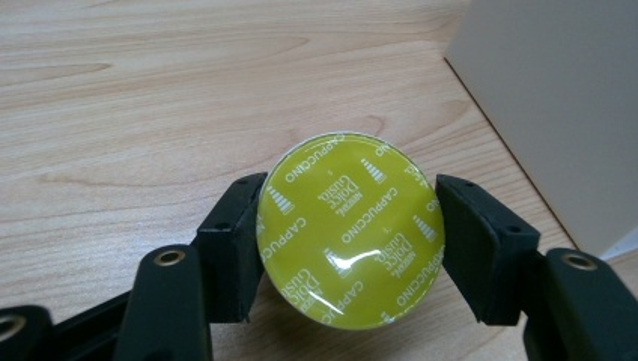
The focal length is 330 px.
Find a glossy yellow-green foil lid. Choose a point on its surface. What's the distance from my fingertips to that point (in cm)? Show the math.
Where the fingertips would meet: at (346, 202), depth ≈ 11.4 cm
Glossy yellow-green foil lid: at (351, 236), depth ≈ 7.5 cm
Ahead = object depth - fingertip depth = 7.5 - 11.4 = -3.9 cm
Right of the fingertips ≈ -0.2 cm
Down from the fingertips ≈ 0.5 cm
Straight-line distance = √(ahead² + right² + down²) = √((-3.9)² + (-0.2)² + 0.5²) = 3.9 cm
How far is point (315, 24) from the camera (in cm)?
18.6
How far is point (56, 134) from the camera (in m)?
0.13
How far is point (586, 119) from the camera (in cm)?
11.9
